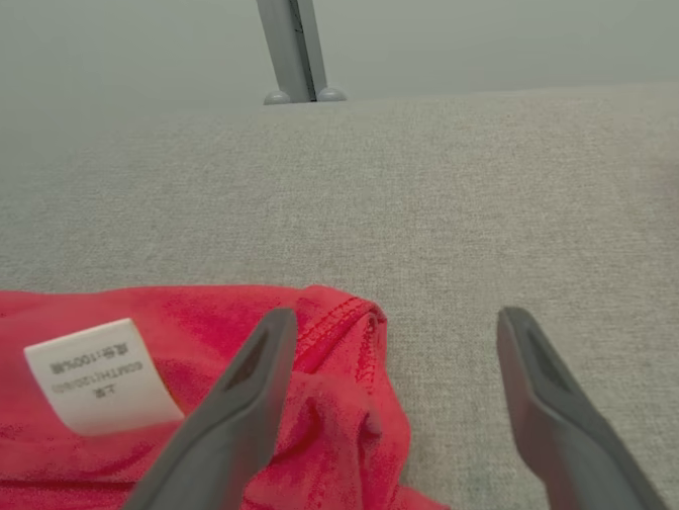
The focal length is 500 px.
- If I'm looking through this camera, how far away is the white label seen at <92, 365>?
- 11.3 cm.
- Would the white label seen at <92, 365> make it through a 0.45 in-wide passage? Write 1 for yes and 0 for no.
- 0
